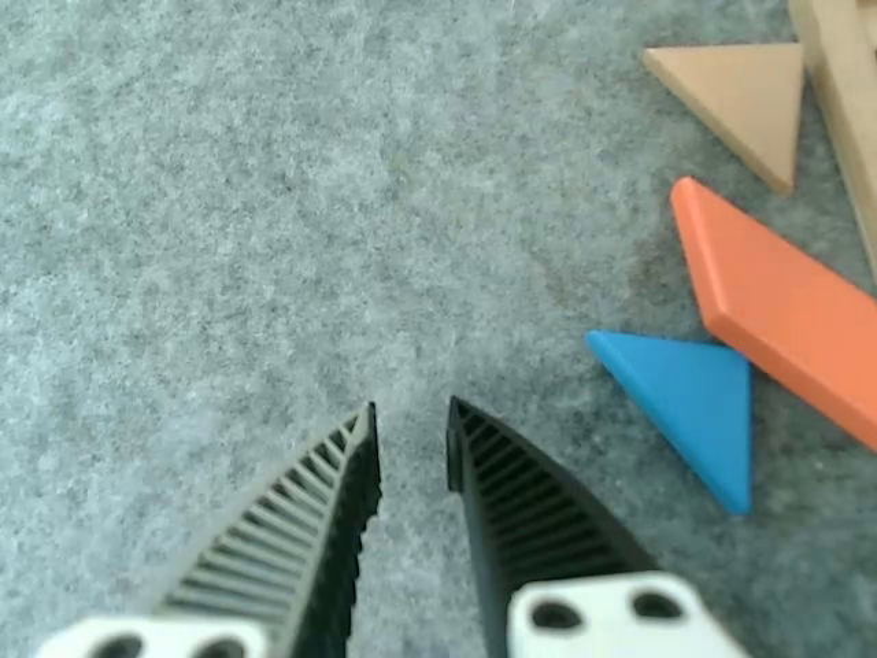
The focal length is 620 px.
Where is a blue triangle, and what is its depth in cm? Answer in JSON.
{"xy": [692, 396], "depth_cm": 12.1}
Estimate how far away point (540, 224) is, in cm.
13.5
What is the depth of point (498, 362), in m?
0.13
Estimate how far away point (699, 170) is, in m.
0.13
